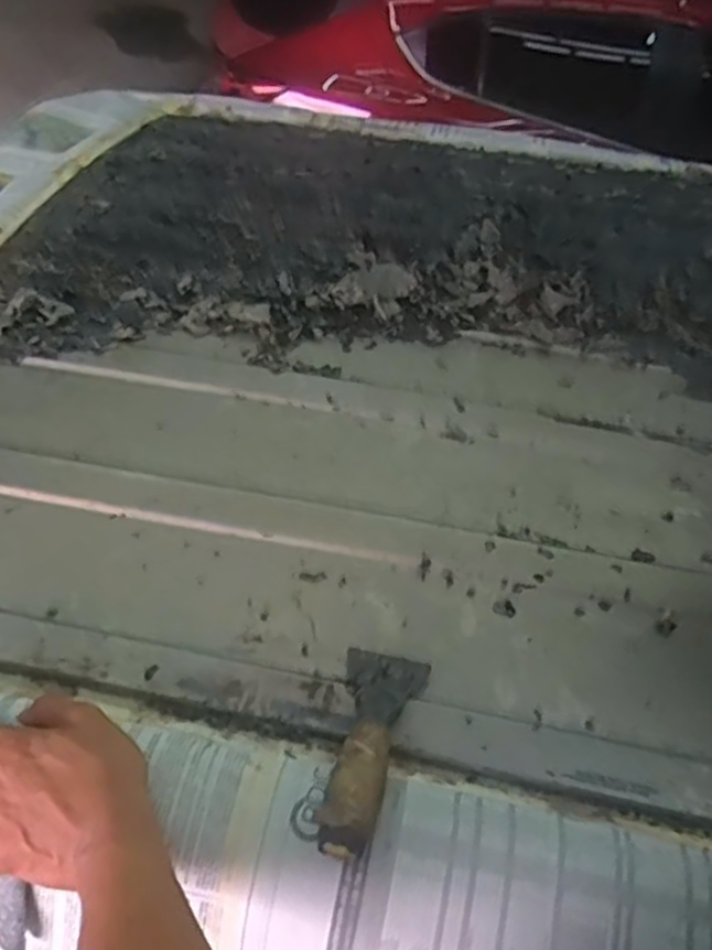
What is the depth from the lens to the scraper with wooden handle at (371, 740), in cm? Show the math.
Edges: (390, 655), (346, 859)
True size across the line of sight ~ 13.9 cm
Size in pixels = sqrt((390 - 346)**2 + (859 - 655)**2) = 209 px
Focal length ~ 760 px
Distance from the camera = focal length * true size / size in pixels = 760 * 13.9 / 209 = 50.5 cm
